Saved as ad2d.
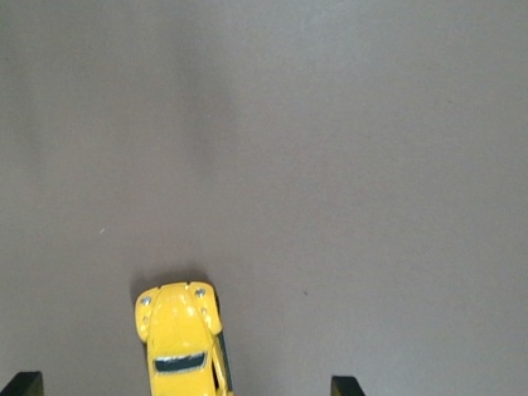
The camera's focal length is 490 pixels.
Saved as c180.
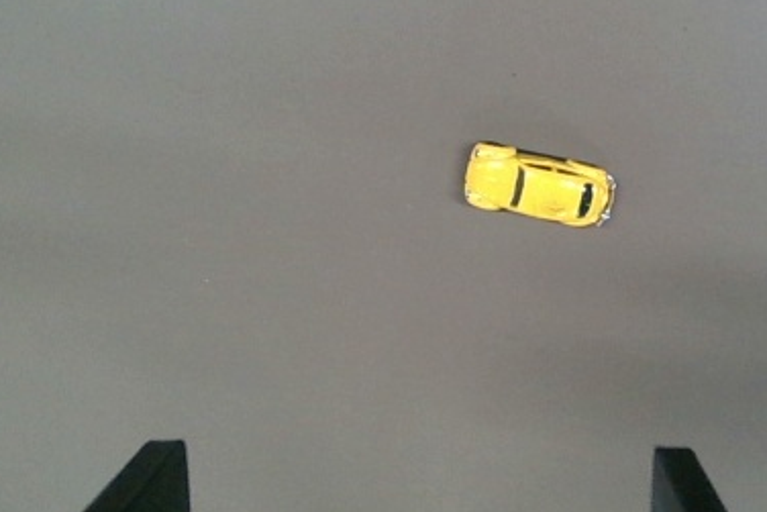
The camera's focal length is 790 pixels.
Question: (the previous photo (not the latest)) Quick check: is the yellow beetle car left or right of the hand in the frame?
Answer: left

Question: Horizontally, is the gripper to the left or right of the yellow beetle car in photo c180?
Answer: left

